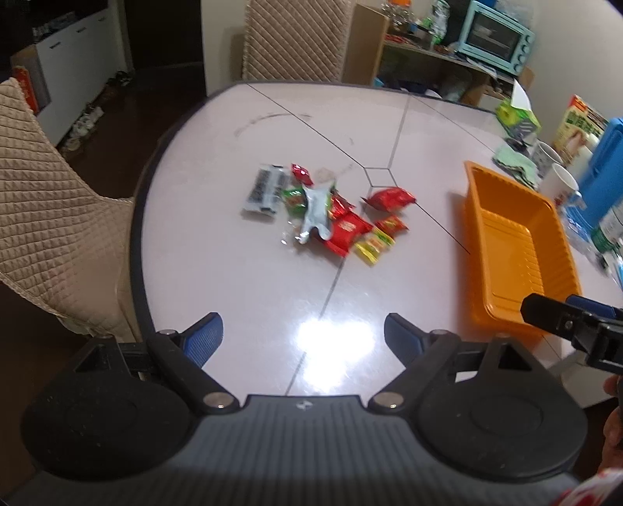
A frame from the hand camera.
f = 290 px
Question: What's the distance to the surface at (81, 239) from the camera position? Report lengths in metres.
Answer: Approx. 0.702 metres.

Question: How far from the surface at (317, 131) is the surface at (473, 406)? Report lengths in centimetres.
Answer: Approx. 52.9 centimetres.

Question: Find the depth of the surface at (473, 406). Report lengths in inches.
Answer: Approx. 2.0 inches.

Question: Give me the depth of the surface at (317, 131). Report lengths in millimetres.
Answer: Approx. 515 millimetres.

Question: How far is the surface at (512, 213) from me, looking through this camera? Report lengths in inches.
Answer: Approx. 16.7 inches.

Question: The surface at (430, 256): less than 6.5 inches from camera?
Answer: No.

